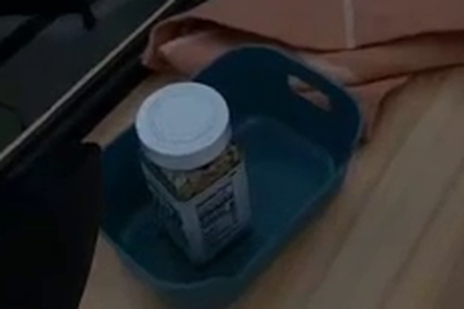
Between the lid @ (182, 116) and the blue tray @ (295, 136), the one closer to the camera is the lid.
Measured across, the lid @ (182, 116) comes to 4.4 cm.
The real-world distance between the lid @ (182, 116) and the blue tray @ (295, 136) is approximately 13.3 cm.
